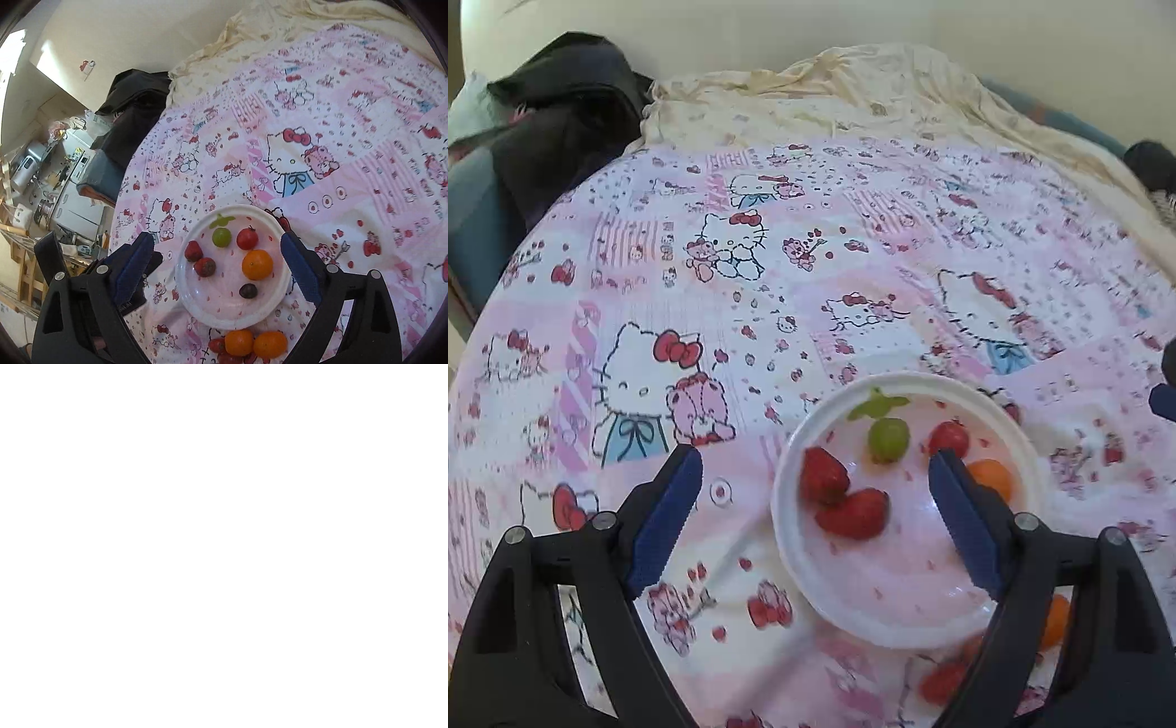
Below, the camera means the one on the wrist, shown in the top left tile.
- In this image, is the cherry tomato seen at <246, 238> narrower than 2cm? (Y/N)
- N
